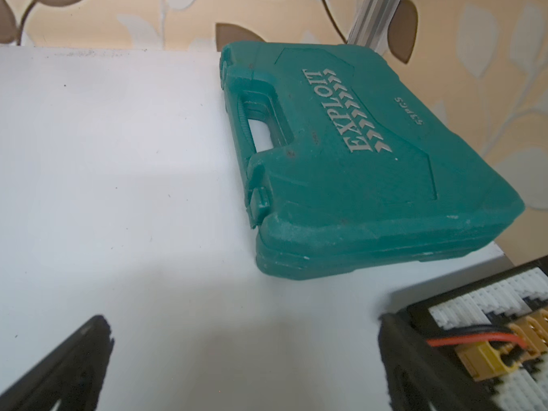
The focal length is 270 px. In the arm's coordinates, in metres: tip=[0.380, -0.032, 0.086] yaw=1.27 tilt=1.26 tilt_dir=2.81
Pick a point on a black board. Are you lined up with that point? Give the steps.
Black board: at (516, 340)
Going straight down, the gripper lands at: (225, 384)
Offset right in the picture ~ 0.159 m
Offset up in the picture ~ 0.018 m
Picture right, in the arm's axes = (cos(yaw), sin(yaw)) = (cos(1.27), sin(1.27)) = (0.296, 0.955)
Picture up, in the arm's axes = (-sin(yaw), cos(yaw)) = (-0.955, 0.296)
Move = offset right * picture right + offset up * picture up = 0.159 * (0.296, 0.955) + 0.018 * (-0.955, 0.296) = (0.030, 0.157) m
New position = tip + move = (0.380, -0.032) + (0.030, 0.157) = (0.410, 0.125) m
Length of the move = sqrt(0.030**2 + 0.157**2) = 0.160 m
Lined up (within 0.02 m)? 0.160 >= 0.02, so no
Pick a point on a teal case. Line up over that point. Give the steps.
Teal case: at (362, 160)
Going straight down, the gripper lands at: (225, 384)
Offset right in the picture ~ 0.092 m
Offset up in the picture ~ 0.121 m
Picture right, in the arm's axes = (cos(yaw), sin(yaw)) = (cos(1.27), sin(1.27)) = (0.296, 0.955)
Picture up, in the arm's axes = (-sin(yaw), cos(yaw)) = (-0.955, 0.296)
Move = offset right * picture right + offset up * picture up = 0.092 * (0.296, 0.955) + 0.121 * (-0.955, 0.296) = (-0.088, 0.124) m
New position = tip + move = (0.380, -0.032) + (-0.088, 0.124) = (0.292, 0.092) m
Length of the move = sqrt((-0.088)**2 + 0.124**2) = 0.152 m
Lined up already (within 0.02 m)? 0.152 >= 0.02, so no
